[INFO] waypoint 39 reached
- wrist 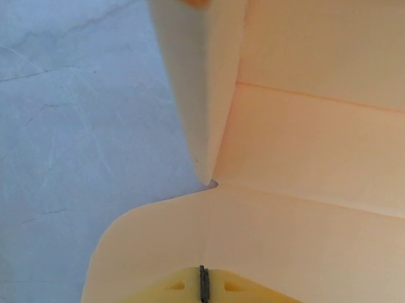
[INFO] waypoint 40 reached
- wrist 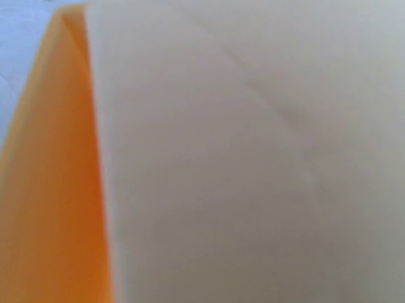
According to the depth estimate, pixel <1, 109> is one hundred thirty-seven millimetres from the camera.
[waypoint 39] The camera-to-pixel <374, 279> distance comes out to one hundred fourteen millimetres.
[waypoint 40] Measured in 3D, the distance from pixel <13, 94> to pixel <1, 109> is eight millimetres.
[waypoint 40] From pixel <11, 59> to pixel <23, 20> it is twenty millimetres.
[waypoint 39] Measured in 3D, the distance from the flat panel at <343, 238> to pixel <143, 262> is seventy-two millimetres.
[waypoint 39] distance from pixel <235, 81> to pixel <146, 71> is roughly thirty-six millimetres
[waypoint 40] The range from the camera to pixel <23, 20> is one hundred fifty-one millimetres.
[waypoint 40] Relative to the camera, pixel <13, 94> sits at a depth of one hundred thirty-nine millimetres.
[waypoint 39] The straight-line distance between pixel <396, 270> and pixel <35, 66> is one hundred fifty-seven millimetres.
